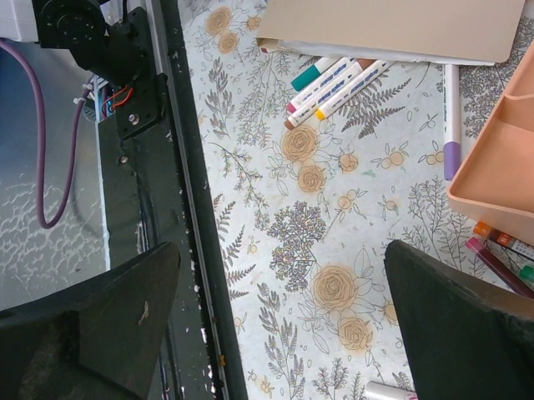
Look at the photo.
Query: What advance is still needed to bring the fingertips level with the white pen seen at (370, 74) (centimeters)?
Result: 23.1 cm
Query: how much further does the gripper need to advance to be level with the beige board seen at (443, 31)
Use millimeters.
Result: 239 mm
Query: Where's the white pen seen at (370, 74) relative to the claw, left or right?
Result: right
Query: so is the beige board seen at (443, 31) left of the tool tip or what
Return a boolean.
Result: false
